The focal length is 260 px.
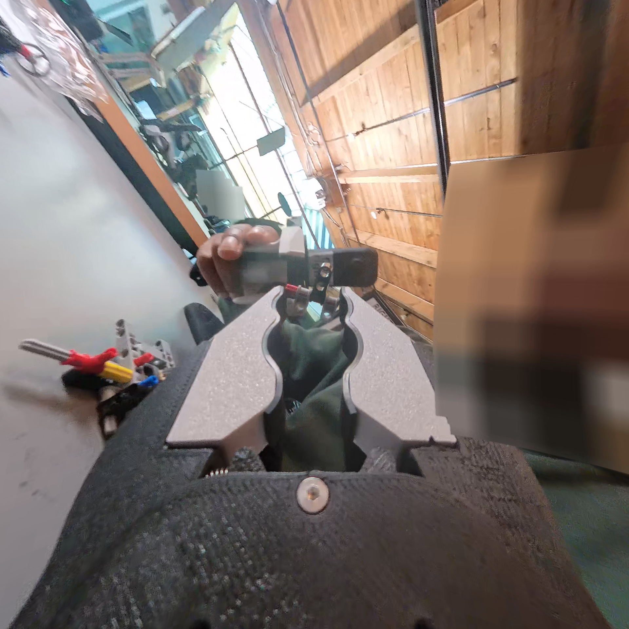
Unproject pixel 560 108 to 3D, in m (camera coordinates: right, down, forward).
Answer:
(1.847, -1.549, 1.982)

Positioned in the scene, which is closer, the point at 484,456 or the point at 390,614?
the point at 390,614

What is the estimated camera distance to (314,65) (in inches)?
161.65

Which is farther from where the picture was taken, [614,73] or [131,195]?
[614,73]

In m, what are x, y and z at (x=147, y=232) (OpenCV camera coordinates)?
(-0.267, -0.131, 0.421)

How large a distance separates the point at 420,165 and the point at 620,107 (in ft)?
6.486

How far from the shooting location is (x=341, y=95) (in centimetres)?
395.4

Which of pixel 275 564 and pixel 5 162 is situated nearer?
pixel 275 564

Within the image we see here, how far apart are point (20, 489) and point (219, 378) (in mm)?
75

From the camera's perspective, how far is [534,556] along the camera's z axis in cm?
4.6

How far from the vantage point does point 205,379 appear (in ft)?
0.260

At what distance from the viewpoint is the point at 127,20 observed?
4.097 m

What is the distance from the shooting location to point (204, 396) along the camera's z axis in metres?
0.074

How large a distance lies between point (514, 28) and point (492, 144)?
79.8 cm

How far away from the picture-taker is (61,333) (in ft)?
0.450

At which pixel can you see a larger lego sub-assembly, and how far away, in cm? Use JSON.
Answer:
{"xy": [112, 367], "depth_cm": 13.3}

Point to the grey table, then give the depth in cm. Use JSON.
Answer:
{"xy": [68, 238], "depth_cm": 19.7}

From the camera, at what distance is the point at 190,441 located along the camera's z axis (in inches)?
2.48

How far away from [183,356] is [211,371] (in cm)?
21.0
